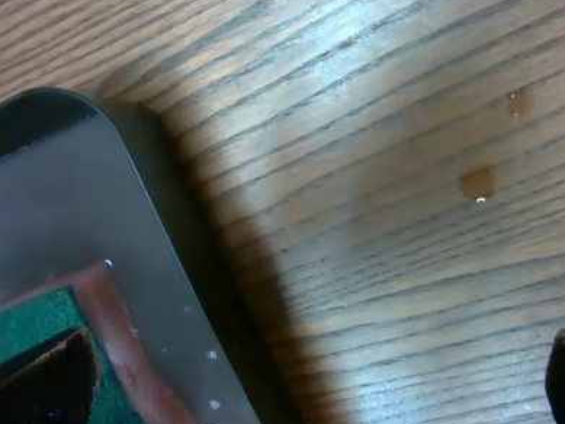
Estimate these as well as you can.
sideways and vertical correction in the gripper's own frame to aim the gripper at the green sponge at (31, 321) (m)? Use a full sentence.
The alignment correction needed for the green sponge at (31, 321) in the tool frame is 0.130 m to the left and 0.073 m down.
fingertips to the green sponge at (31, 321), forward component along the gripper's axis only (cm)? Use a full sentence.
The forward distance from the fingertips along the gripper's pointing direction to the green sponge at (31, 321) is 9.1 cm.
